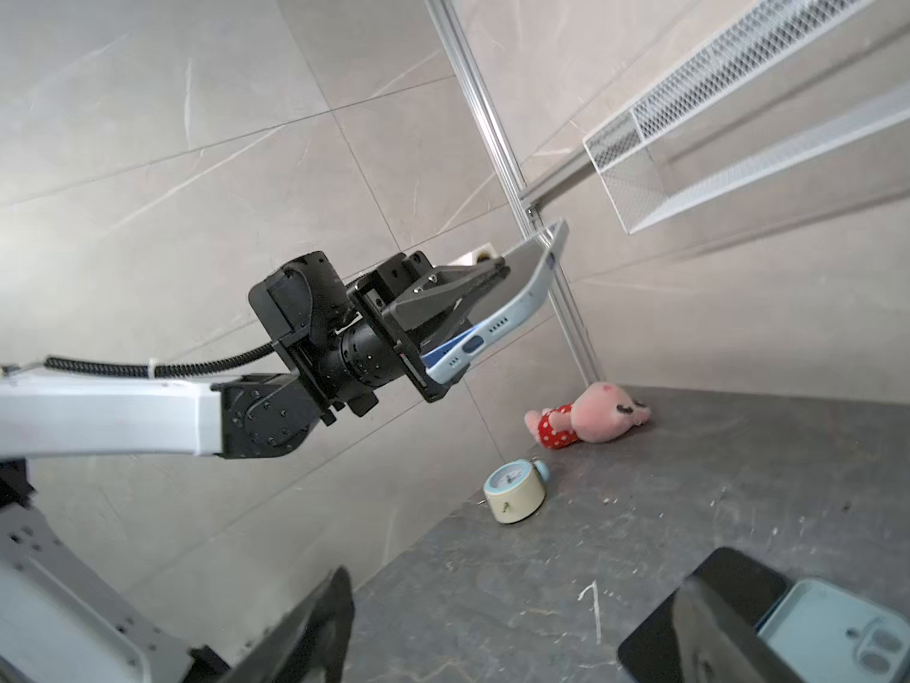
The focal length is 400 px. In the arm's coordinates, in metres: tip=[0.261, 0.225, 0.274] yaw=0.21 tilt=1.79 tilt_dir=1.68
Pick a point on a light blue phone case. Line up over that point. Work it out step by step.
Light blue phone case: at (845, 643)
Where the gripper would land: below the image
Gap right in the image ≈ 0.150 m
Gap up in the image ≈ 0.156 m
Image right, in the arm's axes = (cos(yaw), sin(yaw)) = (cos(0.21), sin(0.21)) = (0.978, 0.208)
Image up, in the arm's axes = (-sin(yaw), cos(yaw)) = (-0.208, 0.978)
Move = gap right × image right + gap up × image up = 0.150 × (0.978, 0.208) + 0.156 × (-0.208, 0.978) = (0.114, 0.184) m
New position = tip + move = (0.261, 0.225) + (0.114, 0.184) = (0.375, 0.409) m
Distance to move = √(0.114² + 0.184²) = 0.216 m
Lined up before the move (within 0.02 m)? 0.216 ≥ 0.02, so no
